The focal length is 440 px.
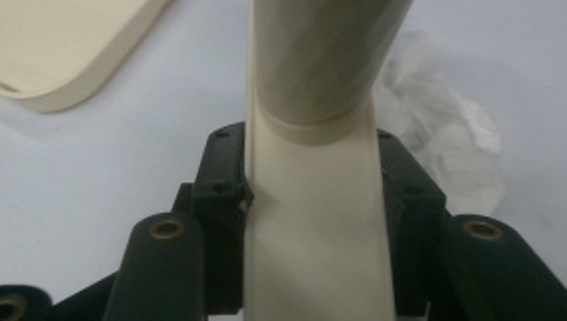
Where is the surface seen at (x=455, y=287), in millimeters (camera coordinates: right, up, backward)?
(24, -18, -65)

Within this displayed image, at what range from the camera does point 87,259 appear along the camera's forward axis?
17.9 cm

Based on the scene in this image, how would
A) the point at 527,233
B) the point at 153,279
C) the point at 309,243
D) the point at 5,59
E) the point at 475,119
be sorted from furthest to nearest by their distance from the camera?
the point at 5,59 > the point at 475,119 > the point at 527,233 > the point at 309,243 > the point at 153,279

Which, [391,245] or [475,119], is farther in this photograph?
[475,119]

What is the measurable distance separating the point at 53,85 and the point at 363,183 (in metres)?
0.203

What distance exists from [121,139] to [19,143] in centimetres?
5.6

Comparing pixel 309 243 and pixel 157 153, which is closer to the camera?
pixel 309 243

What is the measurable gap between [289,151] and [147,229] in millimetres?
32

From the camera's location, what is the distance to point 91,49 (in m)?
0.234

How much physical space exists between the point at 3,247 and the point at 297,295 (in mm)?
167

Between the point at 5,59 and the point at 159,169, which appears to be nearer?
the point at 159,169

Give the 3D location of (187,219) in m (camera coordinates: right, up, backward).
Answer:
(-0.017, -0.010, -0.076)

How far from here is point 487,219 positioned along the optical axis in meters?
0.078

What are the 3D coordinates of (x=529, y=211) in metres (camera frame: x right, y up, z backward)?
(0.093, -0.019, -0.171)

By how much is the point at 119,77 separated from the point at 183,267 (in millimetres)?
185

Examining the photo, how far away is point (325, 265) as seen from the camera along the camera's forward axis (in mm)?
80

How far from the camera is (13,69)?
0.235 meters

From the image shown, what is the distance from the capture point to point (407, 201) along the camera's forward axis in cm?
7.9

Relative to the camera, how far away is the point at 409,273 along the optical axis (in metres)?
0.082

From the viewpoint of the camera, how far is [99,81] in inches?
8.62

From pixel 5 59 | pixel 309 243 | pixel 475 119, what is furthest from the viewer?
pixel 5 59

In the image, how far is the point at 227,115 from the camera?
205mm
